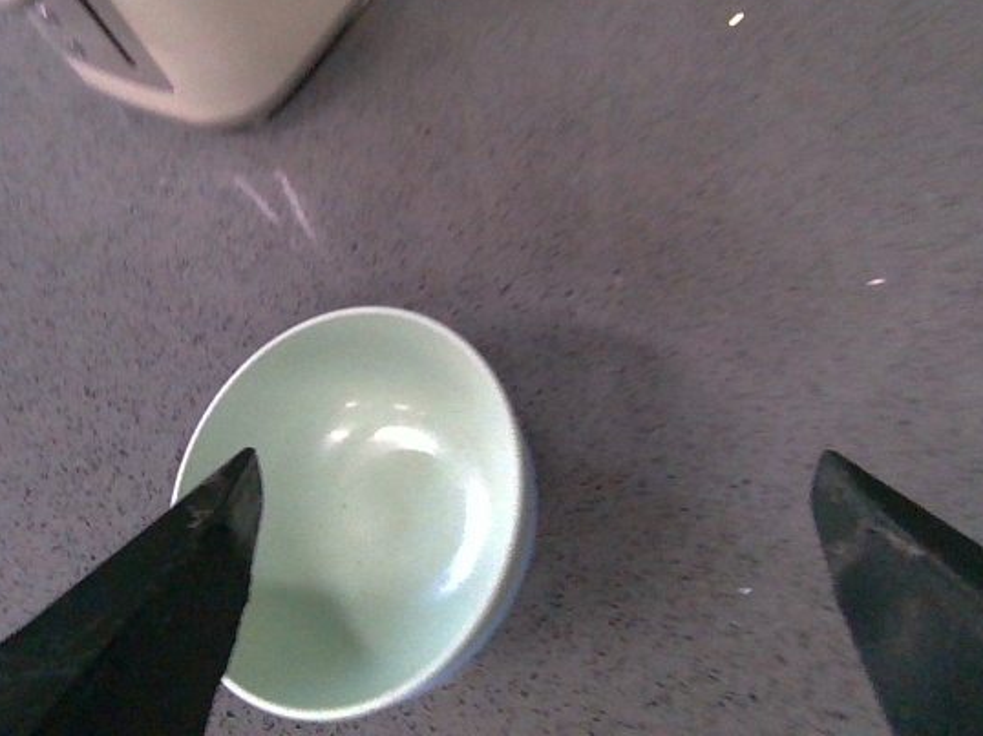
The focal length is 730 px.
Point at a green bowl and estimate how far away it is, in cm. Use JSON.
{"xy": [375, 417], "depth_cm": 29.8}
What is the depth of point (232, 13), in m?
0.345
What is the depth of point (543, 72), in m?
0.376
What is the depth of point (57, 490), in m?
0.323
